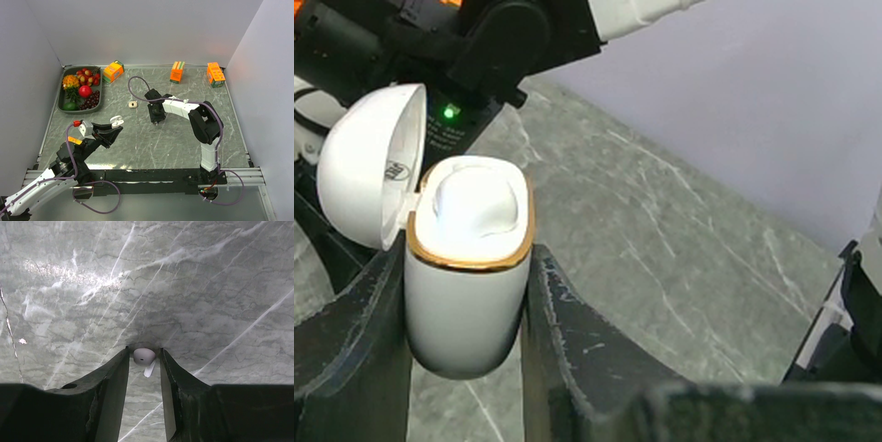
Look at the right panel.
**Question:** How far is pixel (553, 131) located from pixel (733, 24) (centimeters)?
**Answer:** Roughly 25.0 cm.

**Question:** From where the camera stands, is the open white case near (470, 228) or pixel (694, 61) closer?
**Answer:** The open white case near (470, 228).

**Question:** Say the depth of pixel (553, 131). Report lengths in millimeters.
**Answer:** Roughly 784 mm.

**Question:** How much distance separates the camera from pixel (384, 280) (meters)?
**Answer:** Roughly 0.113 m.

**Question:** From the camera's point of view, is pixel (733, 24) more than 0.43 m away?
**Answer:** Yep.

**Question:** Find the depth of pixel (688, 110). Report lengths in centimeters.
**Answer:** Roughly 86.2 cm.

